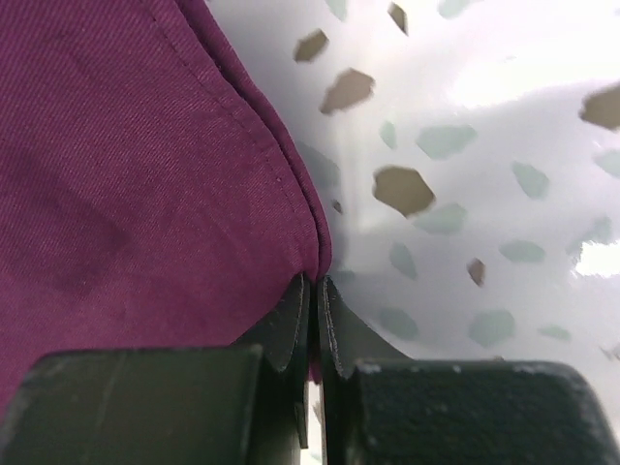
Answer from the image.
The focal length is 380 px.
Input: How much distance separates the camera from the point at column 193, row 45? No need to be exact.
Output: 12 centimeters
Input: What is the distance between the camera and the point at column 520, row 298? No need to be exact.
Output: 12 centimeters
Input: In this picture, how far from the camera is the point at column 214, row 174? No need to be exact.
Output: 14 centimeters
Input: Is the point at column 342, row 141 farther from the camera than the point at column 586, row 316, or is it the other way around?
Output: the point at column 342, row 141
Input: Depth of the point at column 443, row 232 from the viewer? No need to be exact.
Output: 12 centimeters
